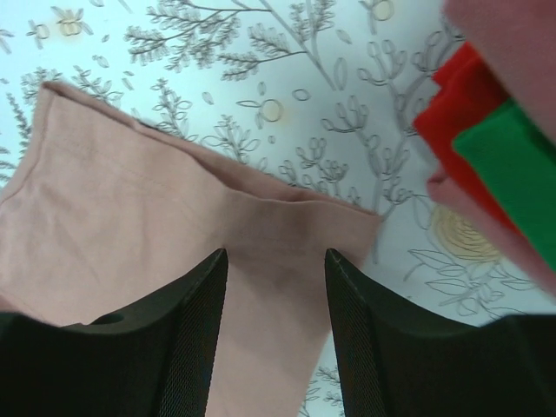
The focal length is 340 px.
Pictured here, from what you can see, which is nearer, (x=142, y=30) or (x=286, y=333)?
(x=142, y=30)

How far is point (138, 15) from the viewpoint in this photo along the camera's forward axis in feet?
0.455

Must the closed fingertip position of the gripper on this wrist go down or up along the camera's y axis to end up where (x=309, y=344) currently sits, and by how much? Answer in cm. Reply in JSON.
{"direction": "down", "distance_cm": 4.8}

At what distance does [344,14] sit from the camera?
125 millimetres

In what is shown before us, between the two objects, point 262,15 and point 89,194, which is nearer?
point 262,15

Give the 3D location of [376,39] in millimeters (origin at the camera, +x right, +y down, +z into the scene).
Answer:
(36, -64, 126)

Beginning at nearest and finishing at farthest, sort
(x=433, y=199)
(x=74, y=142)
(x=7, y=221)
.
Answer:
1. (x=433, y=199)
2. (x=74, y=142)
3. (x=7, y=221)

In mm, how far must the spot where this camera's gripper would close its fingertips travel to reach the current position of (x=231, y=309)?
46

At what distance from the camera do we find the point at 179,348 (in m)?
0.077

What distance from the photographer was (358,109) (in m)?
0.134

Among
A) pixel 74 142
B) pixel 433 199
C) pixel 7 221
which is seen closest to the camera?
pixel 433 199

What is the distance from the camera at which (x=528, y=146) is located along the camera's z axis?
7.6cm

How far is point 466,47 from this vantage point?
9.9 cm

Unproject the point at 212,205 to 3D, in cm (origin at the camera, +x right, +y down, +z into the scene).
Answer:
(-3.1, -0.3, 15.9)

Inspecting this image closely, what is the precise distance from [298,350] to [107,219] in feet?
0.386

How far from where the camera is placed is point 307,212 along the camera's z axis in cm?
14.9

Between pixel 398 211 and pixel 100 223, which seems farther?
pixel 100 223

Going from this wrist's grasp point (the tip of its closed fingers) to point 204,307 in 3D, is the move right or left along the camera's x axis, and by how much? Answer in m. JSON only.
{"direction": "left", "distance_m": 0.021}

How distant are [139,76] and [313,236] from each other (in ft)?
0.338

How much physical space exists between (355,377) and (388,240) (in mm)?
73

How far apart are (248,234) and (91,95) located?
9.5cm

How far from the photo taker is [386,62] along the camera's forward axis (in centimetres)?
12.7

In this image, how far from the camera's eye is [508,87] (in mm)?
68

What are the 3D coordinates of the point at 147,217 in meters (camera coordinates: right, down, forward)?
(-0.064, 0.003, 0.167)

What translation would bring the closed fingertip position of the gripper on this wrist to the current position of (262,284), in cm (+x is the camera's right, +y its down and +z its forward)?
(-0.6, 1.6, 1.7)

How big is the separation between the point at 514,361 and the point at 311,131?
11.7 centimetres

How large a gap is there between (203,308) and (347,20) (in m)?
0.113
